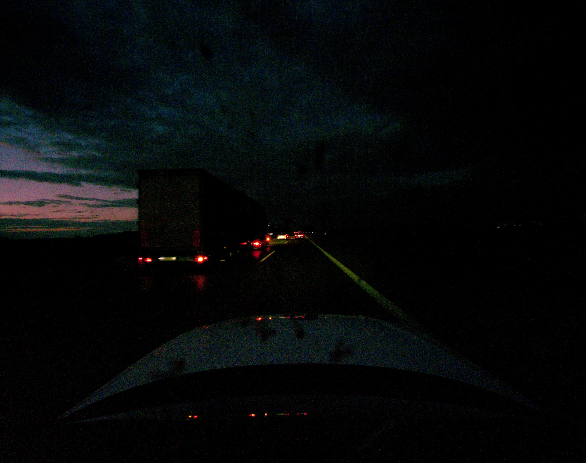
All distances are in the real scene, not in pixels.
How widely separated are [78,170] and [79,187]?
478 mm

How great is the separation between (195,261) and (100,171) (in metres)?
3.86

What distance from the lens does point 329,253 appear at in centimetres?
1489

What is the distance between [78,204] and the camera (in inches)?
253

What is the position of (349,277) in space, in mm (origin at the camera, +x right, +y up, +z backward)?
(1722, -1509, -7150)

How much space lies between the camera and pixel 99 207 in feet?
22.2

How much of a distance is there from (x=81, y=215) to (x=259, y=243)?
1354cm

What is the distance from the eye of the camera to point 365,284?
20.2 feet

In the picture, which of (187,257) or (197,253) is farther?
(197,253)

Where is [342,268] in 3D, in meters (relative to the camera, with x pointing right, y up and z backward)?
(1.82, -1.53, -8.84)

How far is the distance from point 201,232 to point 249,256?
6.21 metres

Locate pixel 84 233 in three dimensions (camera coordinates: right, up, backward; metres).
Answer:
(-6.33, -0.10, -6.51)

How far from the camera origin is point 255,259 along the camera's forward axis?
40.9 ft

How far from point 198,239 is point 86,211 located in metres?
3.17

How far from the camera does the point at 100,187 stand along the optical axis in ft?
21.4

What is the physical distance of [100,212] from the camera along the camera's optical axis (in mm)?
6877

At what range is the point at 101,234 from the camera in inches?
263

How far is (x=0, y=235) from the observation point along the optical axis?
341 inches

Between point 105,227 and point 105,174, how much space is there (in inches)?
63.6
